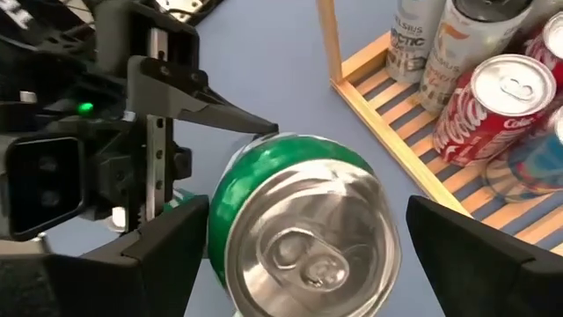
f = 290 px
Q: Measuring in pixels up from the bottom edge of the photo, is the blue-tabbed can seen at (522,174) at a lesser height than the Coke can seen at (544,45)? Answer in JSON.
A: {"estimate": "yes"}
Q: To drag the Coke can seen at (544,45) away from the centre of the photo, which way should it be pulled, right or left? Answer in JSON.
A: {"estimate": "right"}
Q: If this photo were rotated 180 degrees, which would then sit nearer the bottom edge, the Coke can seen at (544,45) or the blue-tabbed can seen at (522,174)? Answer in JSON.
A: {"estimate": "the Coke can"}
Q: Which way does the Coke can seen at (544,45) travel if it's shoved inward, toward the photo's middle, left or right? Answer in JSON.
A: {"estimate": "left"}
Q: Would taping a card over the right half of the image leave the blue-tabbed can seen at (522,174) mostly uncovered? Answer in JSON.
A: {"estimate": "no"}
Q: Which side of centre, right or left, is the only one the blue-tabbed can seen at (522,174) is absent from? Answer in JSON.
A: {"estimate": "left"}
